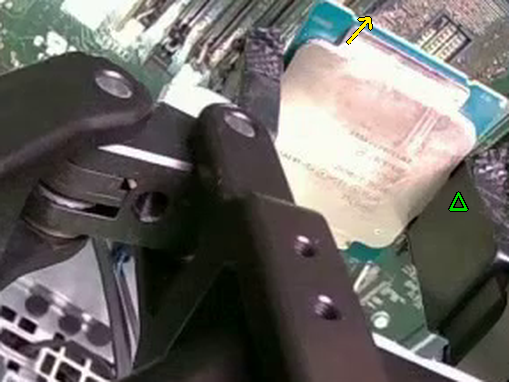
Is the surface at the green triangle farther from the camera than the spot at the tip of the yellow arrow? no
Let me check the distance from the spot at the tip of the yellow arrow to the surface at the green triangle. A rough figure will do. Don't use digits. ten centimetres
